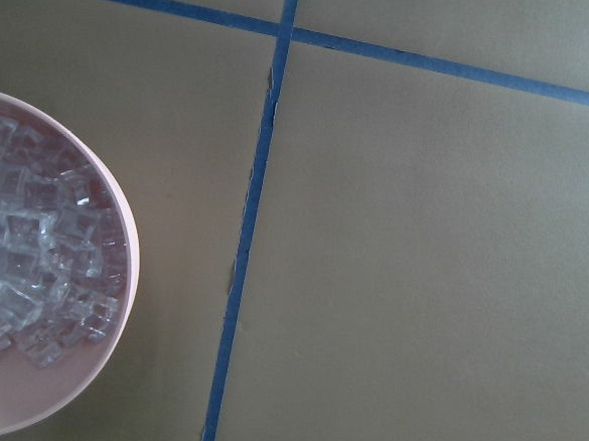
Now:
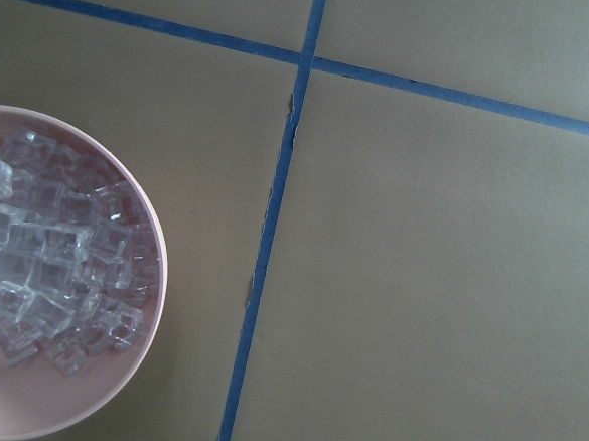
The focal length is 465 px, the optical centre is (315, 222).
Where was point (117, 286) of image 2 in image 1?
[88, 274]
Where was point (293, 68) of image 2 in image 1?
[271, 41]
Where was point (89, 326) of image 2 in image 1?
[61, 317]
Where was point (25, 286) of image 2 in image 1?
out of view
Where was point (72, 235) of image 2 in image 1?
[37, 221]
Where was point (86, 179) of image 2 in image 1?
[51, 162]
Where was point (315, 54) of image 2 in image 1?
[294, 25]
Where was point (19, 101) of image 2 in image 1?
out of view
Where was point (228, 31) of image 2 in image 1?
[200, 2]
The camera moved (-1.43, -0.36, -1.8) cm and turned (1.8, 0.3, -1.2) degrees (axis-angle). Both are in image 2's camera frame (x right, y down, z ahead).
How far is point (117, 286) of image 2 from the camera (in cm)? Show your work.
In image 1: (88, 274)
Lens distortion: small
Without the rotation = (88, 274) rotated by (-1.8, -0.3, 1.2) degrees = (83, 284)
Disparity in x = 83 - 117 = -34 px
Pixels from centre = 83 - 315 = -232 px
Depth = (focal length · move right - pixels from centre · move ahead) / disparity = (465 · (-1.43) - (-232) · (-1.8)) / (-34) = (-664.95 - 417.6) / (-34) = -1082.55 / (-34) = 31.8 cm
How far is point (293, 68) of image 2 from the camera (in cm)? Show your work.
In image 1: (271, 41)
Lens distortion: small
Without the rotation = (271, 41) rotated by (-1.8, -0.3, 1.2) degrees = (273, 57)
Disparity in x = 273 - 293 = -20 px
Pixels from centre = 273 - 315 = -42 px
Depth = (focal length · move right - pixels from centre · move ahead) / disparity = (465 · (-1.43) - (-42) · (-1.8)) / (-20) = (-664.95 - 75.6) / (-20) = -740.55 / (-20) = 37.0 cm
